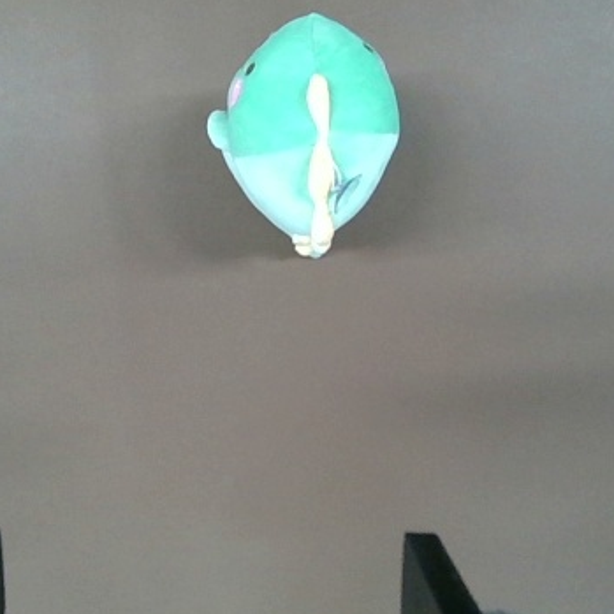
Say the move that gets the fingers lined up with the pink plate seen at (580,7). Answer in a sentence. This photo doesn't show any pink plate.
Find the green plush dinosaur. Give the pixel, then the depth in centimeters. (314,131), 37.1 cm
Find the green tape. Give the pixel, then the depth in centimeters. I can't spot any green tape.
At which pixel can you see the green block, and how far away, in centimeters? No green block in view, so I can't say.
